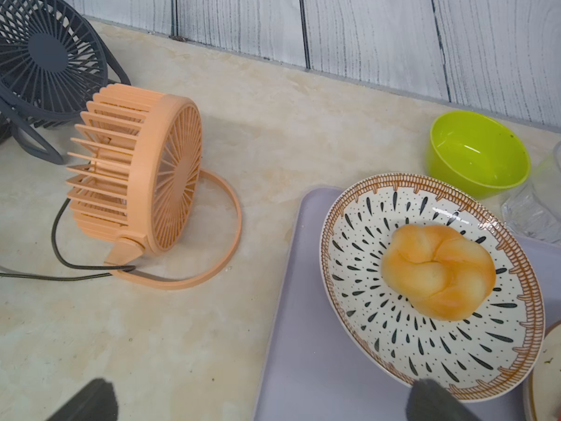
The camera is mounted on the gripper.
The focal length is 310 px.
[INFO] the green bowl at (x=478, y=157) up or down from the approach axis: down
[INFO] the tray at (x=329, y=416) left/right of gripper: right
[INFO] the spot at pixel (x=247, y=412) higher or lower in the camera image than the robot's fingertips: lower
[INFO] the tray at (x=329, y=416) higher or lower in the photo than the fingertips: lower
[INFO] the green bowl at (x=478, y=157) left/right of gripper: right
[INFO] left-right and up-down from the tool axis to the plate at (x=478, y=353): 18.1cm right / 13.7cm down
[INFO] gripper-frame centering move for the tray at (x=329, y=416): 5.1cm right / 16.6cm down
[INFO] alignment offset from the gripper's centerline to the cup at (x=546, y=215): 28.3cm right / 6.3cm down
